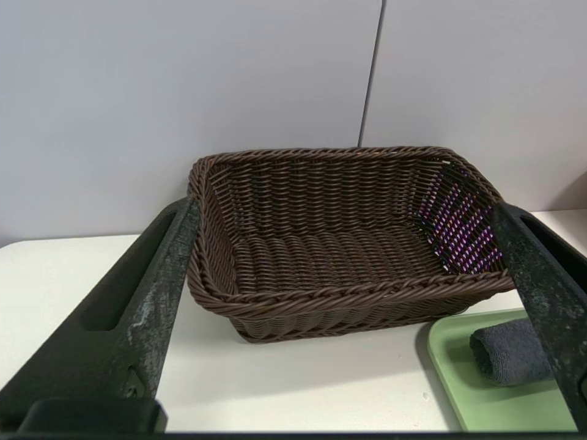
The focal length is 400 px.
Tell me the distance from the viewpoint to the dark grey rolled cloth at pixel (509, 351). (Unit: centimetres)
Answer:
About 31.0 cm from the camera.
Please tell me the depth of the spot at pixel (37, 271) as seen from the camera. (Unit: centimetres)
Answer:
Maybe 41.7 cm.
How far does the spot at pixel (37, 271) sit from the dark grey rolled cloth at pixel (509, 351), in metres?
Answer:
Somewhere around 0.456 m.
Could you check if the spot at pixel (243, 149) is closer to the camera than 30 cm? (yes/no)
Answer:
No.
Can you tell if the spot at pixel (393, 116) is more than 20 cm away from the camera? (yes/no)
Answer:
Yes.
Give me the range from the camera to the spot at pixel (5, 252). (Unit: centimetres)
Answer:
Roughly 43.7 cm from the viewpoint.
